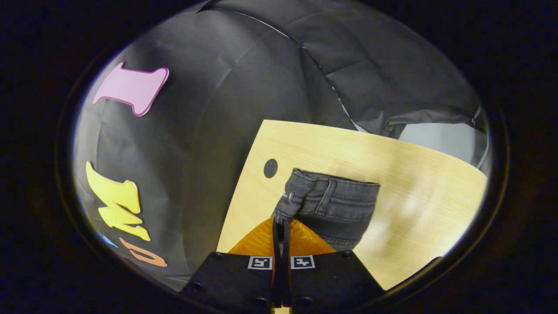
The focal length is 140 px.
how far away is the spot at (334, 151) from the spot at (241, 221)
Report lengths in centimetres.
About 35.4 centimetres apart.
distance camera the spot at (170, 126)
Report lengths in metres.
0.301 metres from the camera.
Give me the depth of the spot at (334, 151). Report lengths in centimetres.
Roughly 23.2 centimetres.
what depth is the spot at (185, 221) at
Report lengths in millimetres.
Roughly 377 millimetres.
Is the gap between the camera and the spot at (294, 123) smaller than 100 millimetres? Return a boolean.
false
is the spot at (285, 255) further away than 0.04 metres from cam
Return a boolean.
true
